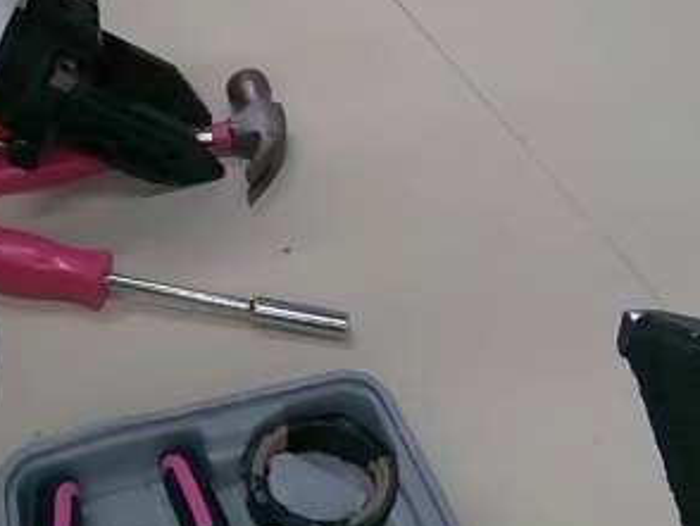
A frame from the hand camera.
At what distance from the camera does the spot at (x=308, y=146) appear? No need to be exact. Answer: 405 mm
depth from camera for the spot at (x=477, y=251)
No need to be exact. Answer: 364 mm
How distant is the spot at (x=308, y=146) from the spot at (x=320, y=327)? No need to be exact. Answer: 110 mm
